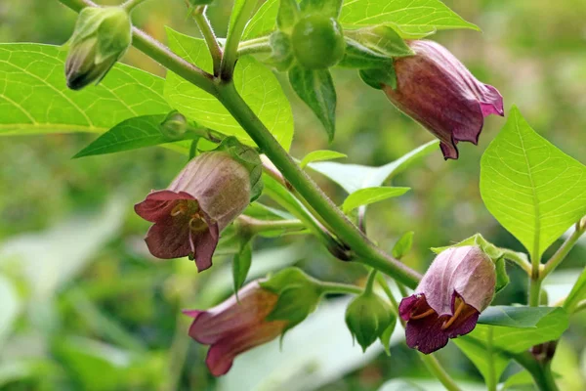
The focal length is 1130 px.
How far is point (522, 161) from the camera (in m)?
0.227
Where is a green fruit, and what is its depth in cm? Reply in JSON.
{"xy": [317, 42], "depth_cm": 19.6}
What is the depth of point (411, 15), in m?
0.220
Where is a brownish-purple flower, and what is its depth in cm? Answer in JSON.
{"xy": [442, 95], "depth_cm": 22.1}
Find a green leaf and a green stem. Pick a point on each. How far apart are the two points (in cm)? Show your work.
Green leaf: at (245, 84), depth ≈ 21.9 cm
Green stem: at (312, 191), depth ≈ 21.3 cm
Offset across the image ≈ 2.4 cm
Depth offset = 21.9 - 21.3 = 0.6 cm
Total distance = √(offset across the image² + depth offset²) = √(2.4² + 0.6²) = 2.5 cm
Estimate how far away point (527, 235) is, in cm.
24.9
